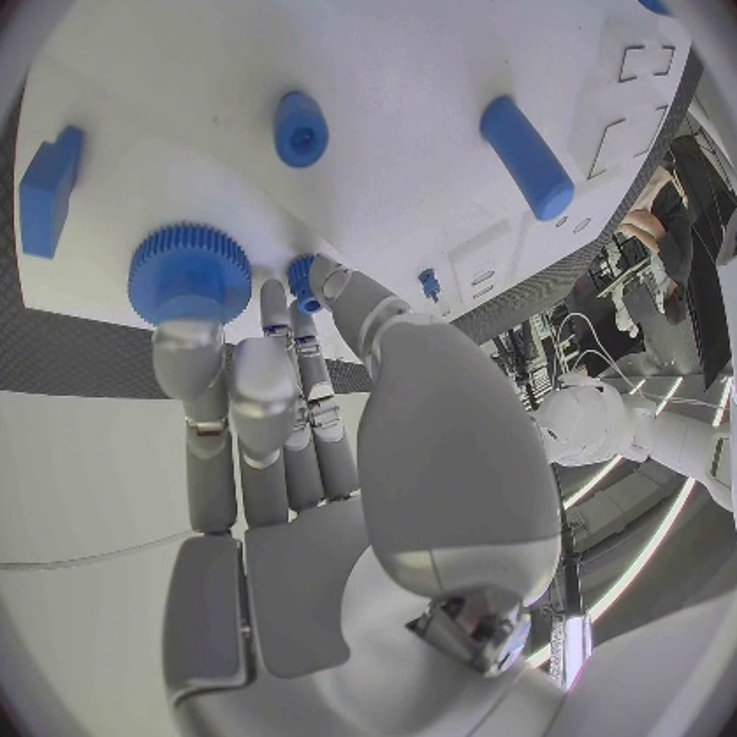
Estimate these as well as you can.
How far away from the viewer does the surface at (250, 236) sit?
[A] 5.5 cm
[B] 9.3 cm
B
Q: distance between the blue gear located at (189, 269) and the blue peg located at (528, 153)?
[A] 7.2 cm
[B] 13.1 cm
B
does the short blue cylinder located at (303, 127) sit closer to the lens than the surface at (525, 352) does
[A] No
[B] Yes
B
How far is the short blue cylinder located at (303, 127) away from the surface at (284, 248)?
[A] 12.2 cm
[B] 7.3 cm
B
